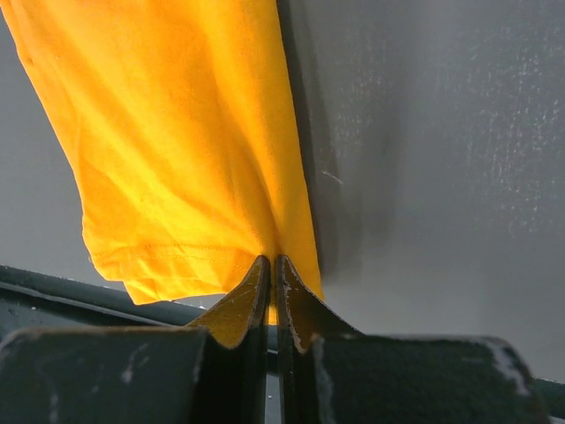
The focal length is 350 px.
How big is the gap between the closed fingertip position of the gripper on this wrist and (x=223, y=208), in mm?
35

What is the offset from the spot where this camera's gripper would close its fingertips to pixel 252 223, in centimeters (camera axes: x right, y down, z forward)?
(-0.9, -1.6, 0.6)

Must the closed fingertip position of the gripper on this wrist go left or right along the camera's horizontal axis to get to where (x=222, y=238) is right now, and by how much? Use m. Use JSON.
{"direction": "left", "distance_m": 0.026}

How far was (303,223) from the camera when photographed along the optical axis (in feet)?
0.525

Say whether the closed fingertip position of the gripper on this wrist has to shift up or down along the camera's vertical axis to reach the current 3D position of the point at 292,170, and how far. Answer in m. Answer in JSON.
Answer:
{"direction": "up", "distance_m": 0.039}

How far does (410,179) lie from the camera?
0.145m

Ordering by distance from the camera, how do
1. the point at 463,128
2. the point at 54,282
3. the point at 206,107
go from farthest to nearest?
the point at 54,282, the point at 206,107, the point at 463,128

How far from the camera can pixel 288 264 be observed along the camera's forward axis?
0.419 feet

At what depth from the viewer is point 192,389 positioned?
0.100 ft

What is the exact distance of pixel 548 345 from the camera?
0.149 metres

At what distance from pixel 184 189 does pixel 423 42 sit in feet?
0.388

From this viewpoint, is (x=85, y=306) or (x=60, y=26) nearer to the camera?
(x=60, y=26)

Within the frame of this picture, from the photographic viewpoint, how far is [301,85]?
0.483 feet

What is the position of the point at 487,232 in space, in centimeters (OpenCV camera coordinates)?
(8.5, 0.7, 14.1)

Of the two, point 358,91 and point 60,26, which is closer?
point 358,91

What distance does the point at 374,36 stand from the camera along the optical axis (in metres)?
0.130

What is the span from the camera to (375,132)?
0.470 feet

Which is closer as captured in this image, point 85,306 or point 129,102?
point 129,102

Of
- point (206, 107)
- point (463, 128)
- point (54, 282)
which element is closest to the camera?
point (463, 128)

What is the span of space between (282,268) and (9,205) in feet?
0.842

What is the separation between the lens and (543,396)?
15.9 cm

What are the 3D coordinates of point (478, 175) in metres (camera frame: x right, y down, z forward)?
(0.077, -0.015, 0.134)

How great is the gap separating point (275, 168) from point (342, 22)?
2.44 inches

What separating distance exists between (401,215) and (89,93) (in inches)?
6.31

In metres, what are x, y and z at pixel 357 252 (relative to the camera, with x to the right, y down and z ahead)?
(0.036, 0.018, 0.167)

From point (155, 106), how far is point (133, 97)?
0.044 feet
